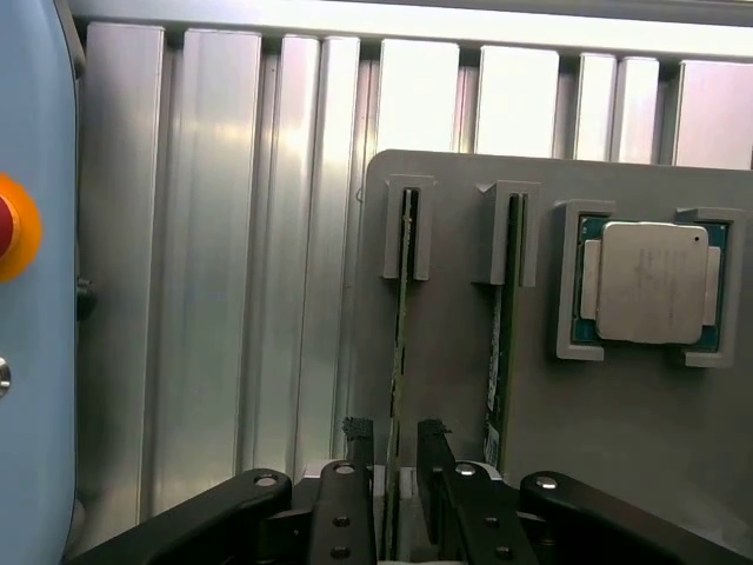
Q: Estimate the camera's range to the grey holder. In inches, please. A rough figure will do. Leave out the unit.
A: 7
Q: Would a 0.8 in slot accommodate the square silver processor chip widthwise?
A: No.
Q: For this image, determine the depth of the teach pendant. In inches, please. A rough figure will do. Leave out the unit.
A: 6
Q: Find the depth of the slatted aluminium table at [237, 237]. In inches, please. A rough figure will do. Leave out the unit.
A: 7
